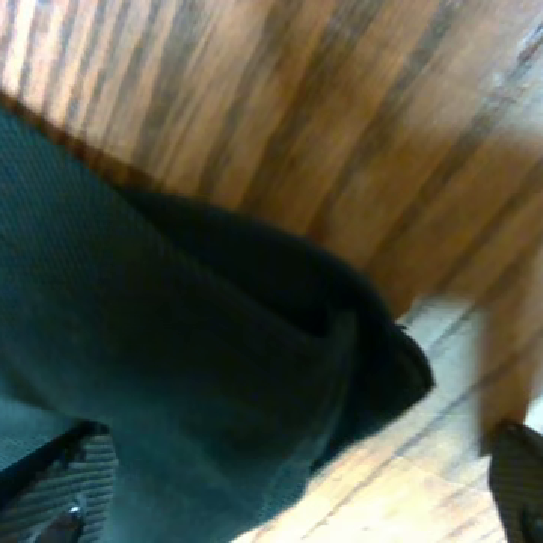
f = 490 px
Operator: In the wrist camera's image, what's the vertical gap between the dark cloth seen at x=50, y=302 and the gripper's pointing direction?
(A) down: 3.2cm (B) up: 3.2cm
Robot: B
